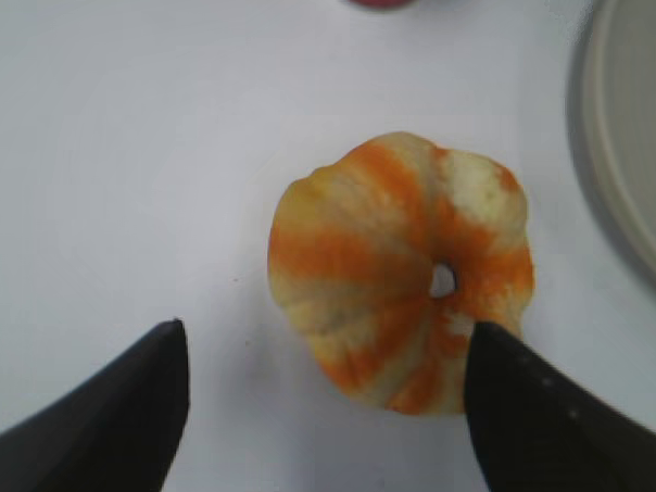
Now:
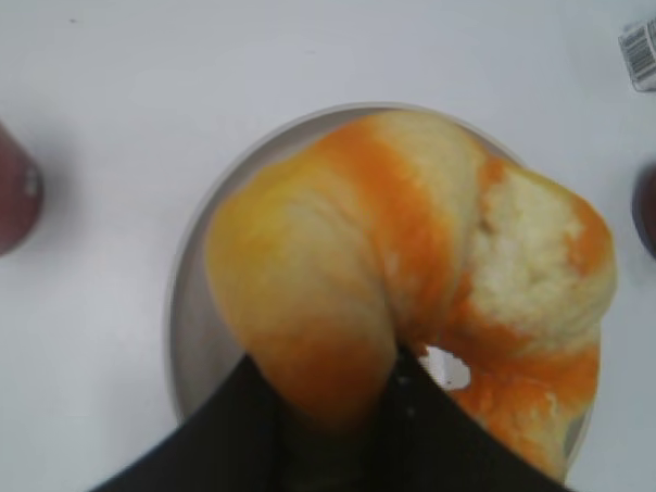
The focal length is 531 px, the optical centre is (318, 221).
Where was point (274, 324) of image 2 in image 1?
moved
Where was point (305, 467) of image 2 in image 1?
moved
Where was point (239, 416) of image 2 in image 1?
on the gripper
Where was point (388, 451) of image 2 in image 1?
on the gripper
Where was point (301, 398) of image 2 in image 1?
moved
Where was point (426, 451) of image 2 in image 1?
on the gripper
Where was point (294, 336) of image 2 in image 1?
moved
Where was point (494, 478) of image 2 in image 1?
on the gripper
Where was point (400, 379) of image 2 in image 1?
on the gripper
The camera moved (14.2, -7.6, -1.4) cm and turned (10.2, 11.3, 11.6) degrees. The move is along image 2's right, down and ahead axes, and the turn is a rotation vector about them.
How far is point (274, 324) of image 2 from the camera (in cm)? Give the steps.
Match in image 1: it moved, so can't triangulate
Estimated depth ~ 9.7 cm
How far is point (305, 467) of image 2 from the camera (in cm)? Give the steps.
Match in image 1: it moved, so can't triangulate
Estimated depth ~ 10.5 cm
